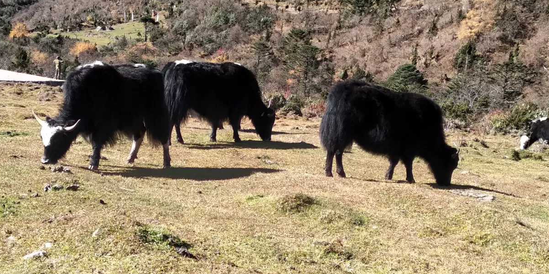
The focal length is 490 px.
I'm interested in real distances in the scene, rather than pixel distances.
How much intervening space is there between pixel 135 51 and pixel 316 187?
1824 inches

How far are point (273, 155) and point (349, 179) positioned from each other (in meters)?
3.05

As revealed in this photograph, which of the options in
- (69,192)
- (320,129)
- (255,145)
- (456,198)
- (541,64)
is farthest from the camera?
(541,64)

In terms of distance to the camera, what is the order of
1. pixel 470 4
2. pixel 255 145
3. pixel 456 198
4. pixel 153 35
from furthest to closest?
pixel 153 35
pixel 470 4
pixel 255 145
pixel 456 198

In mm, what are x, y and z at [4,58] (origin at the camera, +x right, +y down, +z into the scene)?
(-22012, -6419, 39802)

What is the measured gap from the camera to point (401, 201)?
7211 millimetres

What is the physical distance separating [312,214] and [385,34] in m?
40.9

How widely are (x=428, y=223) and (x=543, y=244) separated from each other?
1.29 meters

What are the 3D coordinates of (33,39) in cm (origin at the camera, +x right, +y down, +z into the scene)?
(-2795, -1127, 5655)

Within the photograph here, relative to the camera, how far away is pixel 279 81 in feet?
125

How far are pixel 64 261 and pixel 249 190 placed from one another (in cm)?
376

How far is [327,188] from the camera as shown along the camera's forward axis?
7.76 m

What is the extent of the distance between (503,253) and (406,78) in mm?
27345

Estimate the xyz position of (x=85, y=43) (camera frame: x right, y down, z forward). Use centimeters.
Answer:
(-2011, -999, 5225)

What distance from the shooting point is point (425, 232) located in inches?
238

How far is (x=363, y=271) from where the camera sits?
15.1 feet

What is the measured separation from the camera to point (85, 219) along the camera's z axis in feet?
15.7

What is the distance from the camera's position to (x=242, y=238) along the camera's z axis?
5.05 metres

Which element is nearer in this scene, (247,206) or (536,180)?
(247,206)

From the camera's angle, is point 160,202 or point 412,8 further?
point 412,8

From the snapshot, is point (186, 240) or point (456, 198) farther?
point (456, 198)

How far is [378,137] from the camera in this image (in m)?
9.06

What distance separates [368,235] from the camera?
5.73 m
